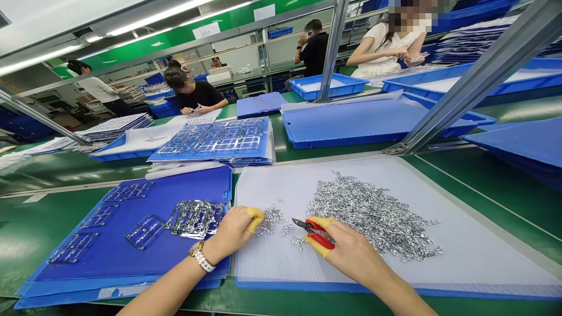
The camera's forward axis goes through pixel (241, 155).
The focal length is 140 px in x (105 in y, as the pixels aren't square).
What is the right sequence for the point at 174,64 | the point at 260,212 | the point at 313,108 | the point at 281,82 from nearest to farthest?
1. the point at 260,212
2. the point at 313,108
3. the point at 174,64
4. the point at 281,82

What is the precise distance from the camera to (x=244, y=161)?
45.9 cm

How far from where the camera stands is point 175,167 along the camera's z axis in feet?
1.947

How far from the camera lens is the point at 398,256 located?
256mm

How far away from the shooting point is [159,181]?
0.550m

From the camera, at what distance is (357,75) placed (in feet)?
3.867

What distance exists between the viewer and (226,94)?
11.675 feet

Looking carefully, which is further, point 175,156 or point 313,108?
point 313,108

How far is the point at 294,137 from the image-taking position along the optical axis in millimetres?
517

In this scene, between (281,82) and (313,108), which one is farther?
(281,82)

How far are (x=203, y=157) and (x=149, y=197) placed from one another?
0.886 feet

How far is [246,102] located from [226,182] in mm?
961

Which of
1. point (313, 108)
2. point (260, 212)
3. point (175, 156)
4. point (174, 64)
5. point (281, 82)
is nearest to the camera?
point (260, 212)

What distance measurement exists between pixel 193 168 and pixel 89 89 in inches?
112.68

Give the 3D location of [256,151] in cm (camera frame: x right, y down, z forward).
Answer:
(5.1, -2.0, 47.2)

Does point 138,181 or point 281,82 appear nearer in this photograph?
point 138,181

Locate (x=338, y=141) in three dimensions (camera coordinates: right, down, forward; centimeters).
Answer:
(35.4, -7.1, 49.9)

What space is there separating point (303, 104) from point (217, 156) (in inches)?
24.28

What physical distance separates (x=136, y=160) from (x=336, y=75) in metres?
1.854

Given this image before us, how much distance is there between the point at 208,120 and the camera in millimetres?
1058

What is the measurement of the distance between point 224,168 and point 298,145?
0.323 meters

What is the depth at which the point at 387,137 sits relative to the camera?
47.1 cm

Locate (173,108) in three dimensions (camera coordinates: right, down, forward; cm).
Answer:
(-128.2, -117.7, 255.8)
